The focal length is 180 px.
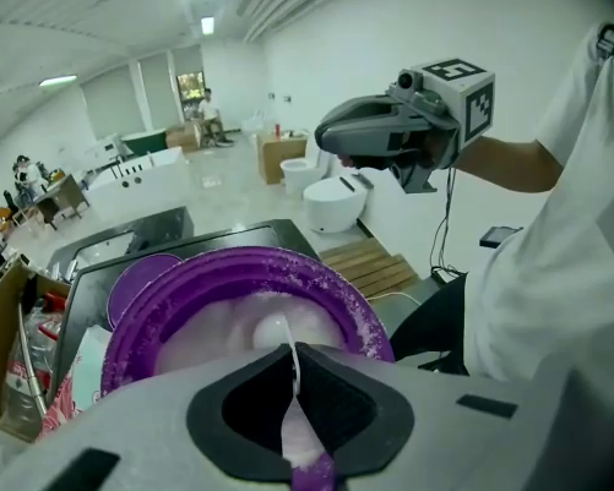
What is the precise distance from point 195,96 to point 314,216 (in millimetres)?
4494

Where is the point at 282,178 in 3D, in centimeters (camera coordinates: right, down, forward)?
(-35.2, -100.8, 265.7)

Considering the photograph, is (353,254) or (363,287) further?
(353,254)

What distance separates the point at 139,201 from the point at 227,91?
343.3 centimetres

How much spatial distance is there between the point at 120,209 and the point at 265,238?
291.7cm

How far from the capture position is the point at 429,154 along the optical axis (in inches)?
7.06

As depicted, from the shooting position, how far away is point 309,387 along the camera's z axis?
0.274 feet

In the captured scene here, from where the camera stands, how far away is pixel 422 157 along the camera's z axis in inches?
7.35

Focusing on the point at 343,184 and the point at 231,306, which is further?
the point at 343,184

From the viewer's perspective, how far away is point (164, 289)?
0.109m

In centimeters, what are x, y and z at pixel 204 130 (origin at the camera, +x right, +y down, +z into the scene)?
(-239.0, -280.0, 363.2)

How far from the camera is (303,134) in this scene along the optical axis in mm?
2509

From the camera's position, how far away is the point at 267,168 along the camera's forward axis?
249.1cm

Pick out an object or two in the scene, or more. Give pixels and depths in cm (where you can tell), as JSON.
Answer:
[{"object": "powder", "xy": [213, 338], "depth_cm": 13.3}, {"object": "purple tub", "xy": [169, 307], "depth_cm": 11.4}, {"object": "scoop", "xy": [273, 331]}]

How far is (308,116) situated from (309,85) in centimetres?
46.4

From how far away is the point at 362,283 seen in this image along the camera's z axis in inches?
54.83

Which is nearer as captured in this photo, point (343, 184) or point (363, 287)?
point (363, 287)

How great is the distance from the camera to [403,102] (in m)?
0.163
